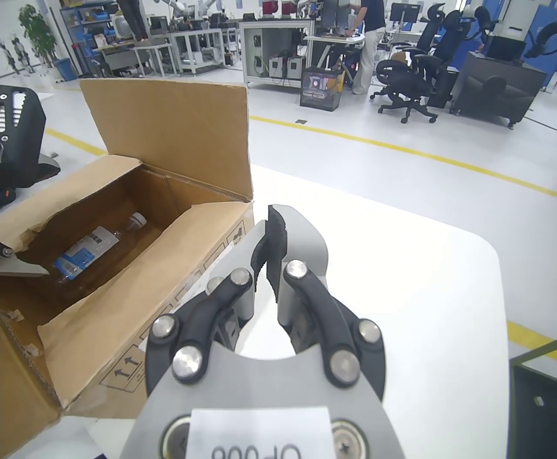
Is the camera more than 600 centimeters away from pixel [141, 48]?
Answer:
No.
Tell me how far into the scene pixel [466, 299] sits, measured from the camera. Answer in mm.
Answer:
316 millimeters.
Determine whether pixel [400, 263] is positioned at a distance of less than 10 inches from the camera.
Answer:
No.
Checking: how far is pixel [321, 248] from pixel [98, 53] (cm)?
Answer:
628.7 centimeters.
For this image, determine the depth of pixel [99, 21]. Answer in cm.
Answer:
393.6 centimeters.
